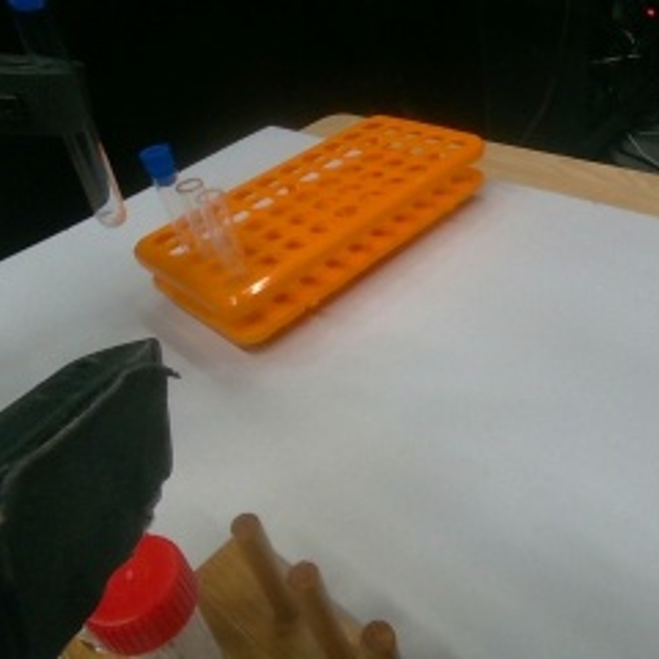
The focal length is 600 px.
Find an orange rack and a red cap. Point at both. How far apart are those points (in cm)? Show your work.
Orange rack: at (336, 210), depth: about 39.8 cm
Red cap: at (144, 610), depth: about 16.7 cm
Difference in the image plane: about 16.1 cm
Depth difference = 39.8 - 16.7 = 23.1 cm
Straight-line distance = sqrt(difference in the image plane^2 + depth difference^2) = sqrt(16.1^2 + 23.1^2) = 28.2 cm
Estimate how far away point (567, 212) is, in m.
0.439
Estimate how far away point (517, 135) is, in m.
1.611
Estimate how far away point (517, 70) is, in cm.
150.3
